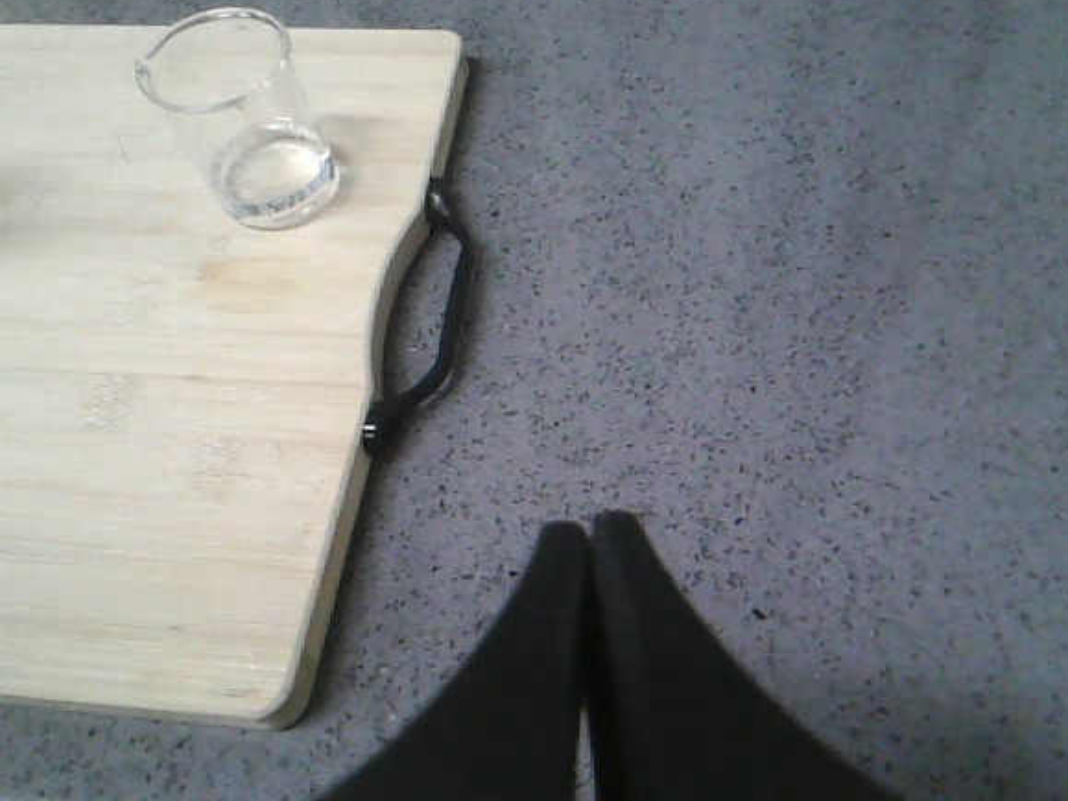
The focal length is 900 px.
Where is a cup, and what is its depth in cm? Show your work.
Position in the image: (284, 154)
Edge pixels: (192, 156), (298, 82)
Size in pixels = sqrt((298 - 192)**2 + (156 - 82)**2) = 129 px
Physical size ~ 4.3 cm
Distance from the camera = focal length * physical size / size in pixels = 900 * 4.3 / 129 = 30.0 cm
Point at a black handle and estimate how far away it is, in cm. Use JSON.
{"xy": [388, 414], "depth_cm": 28.7}
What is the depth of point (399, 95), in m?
0.36
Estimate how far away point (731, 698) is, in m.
0.07
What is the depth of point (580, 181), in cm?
35.7
